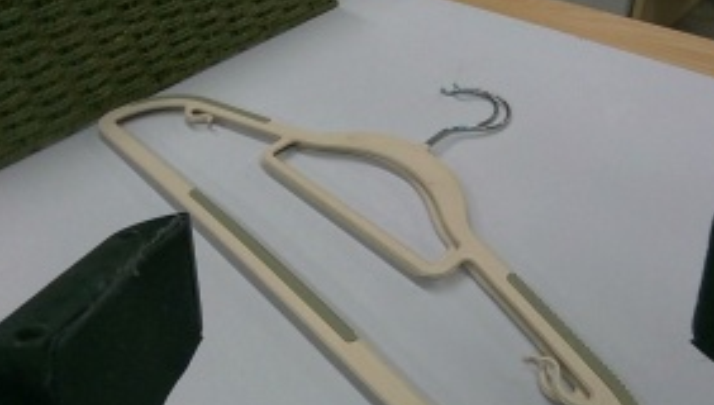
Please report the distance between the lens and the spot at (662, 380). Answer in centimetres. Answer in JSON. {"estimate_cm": 21.7}
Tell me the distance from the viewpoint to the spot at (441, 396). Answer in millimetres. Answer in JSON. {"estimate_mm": 227}
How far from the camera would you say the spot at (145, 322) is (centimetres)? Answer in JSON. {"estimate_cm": 7.7}
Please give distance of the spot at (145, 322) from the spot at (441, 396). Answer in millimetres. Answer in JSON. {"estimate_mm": 175}
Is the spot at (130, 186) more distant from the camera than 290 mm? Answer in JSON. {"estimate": true}
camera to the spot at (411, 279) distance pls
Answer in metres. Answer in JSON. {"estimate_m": 0.275}
